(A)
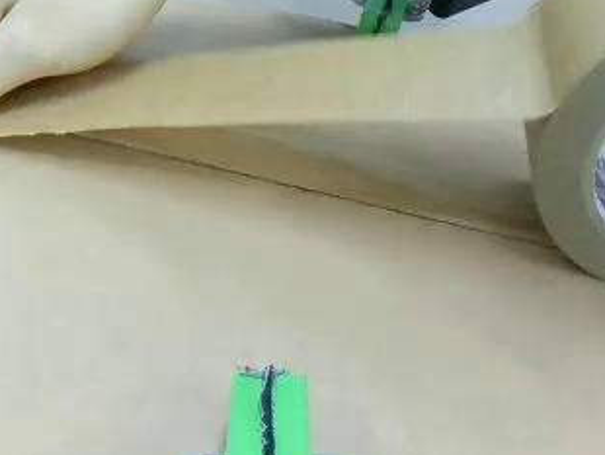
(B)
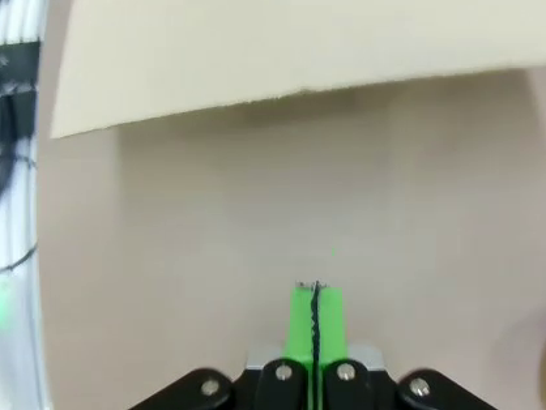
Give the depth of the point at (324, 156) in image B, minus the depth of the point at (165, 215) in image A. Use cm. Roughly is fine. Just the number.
16
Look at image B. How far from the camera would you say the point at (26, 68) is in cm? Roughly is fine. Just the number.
55
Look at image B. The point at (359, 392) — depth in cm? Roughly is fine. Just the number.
9
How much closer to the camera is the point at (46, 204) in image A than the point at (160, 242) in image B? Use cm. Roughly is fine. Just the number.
16
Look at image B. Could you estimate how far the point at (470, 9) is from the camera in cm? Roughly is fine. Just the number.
25
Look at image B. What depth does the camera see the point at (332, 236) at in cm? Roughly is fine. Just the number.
36
